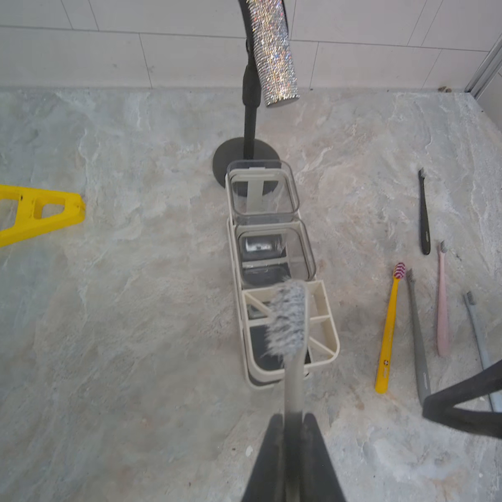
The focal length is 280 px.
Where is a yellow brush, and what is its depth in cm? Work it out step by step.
Pixel: (383, 370)
Edges: (380, 393), (400, 262)
Span in the image = sqrt((400 - 380)^2 + (393 - 262)^2) = 133 px
Real span: about 17.2 cm
Depth = focal length * real span / span in the image = 280 * 17.2 / 133 = 36.2 cm
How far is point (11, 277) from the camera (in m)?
0.325
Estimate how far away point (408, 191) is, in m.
0.501
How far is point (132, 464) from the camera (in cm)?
27.1
